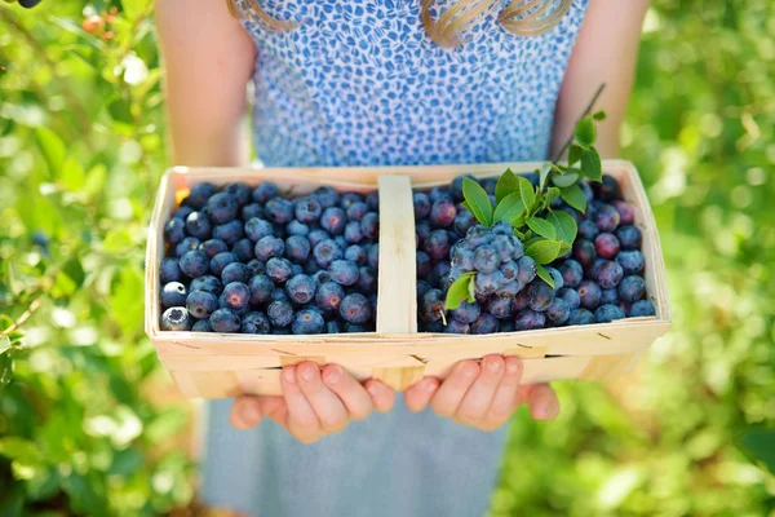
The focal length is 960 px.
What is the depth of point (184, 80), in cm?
57.5
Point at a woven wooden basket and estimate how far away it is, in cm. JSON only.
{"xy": [394, 296], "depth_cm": 50.4}
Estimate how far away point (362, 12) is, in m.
0.536
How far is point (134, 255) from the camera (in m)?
0.632
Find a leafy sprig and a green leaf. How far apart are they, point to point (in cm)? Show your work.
Leafy sprig: at (535, 207), depth ≈ 51.0 cm
Green leaf: at (477, 200), depth ≈ 50.4 cm
Offset in the image plane ≈ 3.2 cm
Depth offset = 51.0 - 50.4 = 0.6 cm
Distance = √(offset in the image plane² + depth offset²) = √(3.2² + 0.6²) = 3.3 cm
